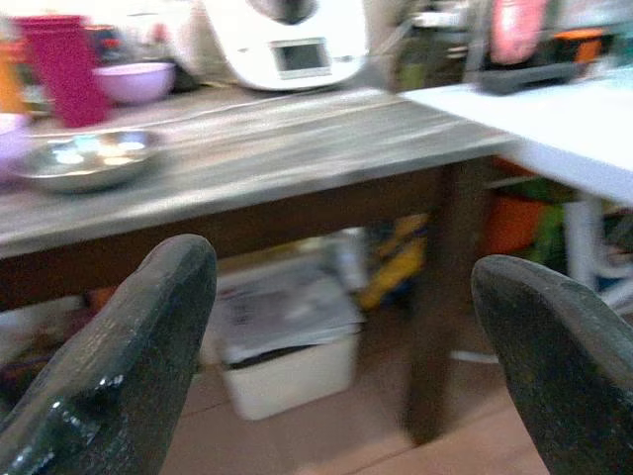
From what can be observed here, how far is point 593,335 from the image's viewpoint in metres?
0.063

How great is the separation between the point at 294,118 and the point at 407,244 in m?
0.406

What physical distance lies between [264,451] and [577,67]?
3.494ft

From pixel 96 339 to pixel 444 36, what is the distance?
100.0 cm

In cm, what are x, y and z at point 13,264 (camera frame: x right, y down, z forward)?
(-27.0, 2.5, 35.0)

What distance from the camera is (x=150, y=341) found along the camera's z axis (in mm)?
63

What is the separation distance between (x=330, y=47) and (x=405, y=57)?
0.295 metres

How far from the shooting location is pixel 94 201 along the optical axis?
396 millimetres

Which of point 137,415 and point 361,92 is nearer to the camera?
point 137,415

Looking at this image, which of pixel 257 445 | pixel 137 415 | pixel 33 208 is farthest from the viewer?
pixel 257 445

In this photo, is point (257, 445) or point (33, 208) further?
point (257, 445)

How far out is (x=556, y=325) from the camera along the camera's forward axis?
69 millimetres

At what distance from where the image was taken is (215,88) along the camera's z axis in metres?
0.870

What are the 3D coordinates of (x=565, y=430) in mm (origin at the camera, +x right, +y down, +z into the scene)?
(43, 34, 69)

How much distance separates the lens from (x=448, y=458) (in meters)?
0.867

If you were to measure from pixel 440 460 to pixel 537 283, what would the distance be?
3.117 ft

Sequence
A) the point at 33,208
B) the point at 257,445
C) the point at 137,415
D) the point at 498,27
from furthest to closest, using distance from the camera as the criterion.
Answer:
the point at 257,445, the point at 498,27, the point at 33,208, the point at 137,415

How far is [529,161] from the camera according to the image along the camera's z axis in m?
0.523

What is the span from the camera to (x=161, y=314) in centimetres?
6.7

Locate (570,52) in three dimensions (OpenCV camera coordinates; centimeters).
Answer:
(51.9, -38.0, 81.8)

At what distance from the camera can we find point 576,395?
65 millimetres

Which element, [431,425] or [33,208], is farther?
[431,425]

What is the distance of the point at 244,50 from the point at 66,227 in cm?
53.2
